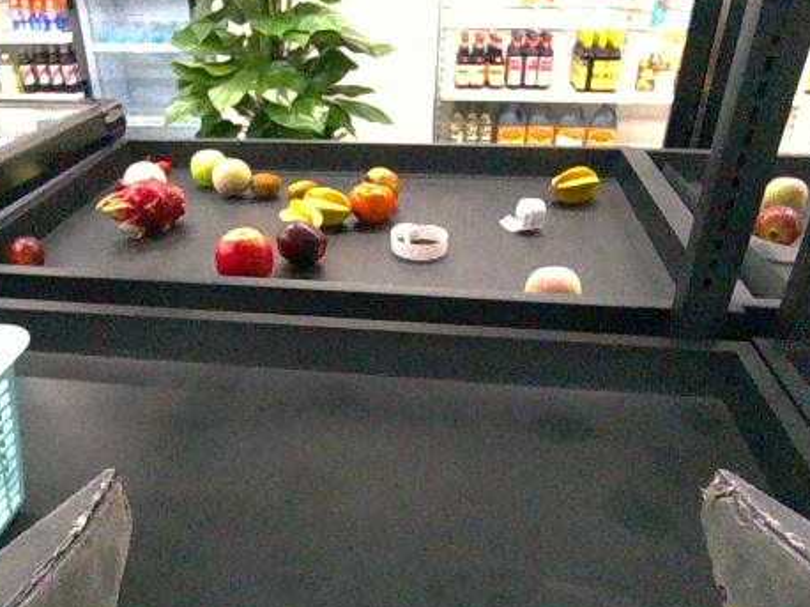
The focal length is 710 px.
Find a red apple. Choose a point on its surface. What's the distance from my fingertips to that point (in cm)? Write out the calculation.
Where the fingertips would meet: pixel (397, 487), depth ~ 10.0 cm
Red apple: pixel (244, 253), depth ~ 108.0 cm
Forward = object depth - fingertip depth = 108.0 - 10.0 = 98.0 cm
Right of the fingertips ~ -15.6 cm
Down from the fingertips ~ -13.7 cm
Straight-line distance = sqrt(forward**2 + right**2 + down**2) = sqrt(98.0**2 + (-15.6)**2 + (-13.7)**2) = 100.2 cm
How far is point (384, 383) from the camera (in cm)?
87.8
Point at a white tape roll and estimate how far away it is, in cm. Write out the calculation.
Position in the image: (414, 241)
Edge pixels: (391, 242), (446, 242)
Apparent size = 446 - 391 = 55 px
Actual size ~ 9.3 cm
Depth = focal length * actual size / apparent size = 710 * 9.3 / 55 = 120.1 cm
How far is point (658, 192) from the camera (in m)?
1.274
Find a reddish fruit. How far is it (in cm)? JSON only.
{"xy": [25, 250], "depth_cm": 111.0}
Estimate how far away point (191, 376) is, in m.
0.894
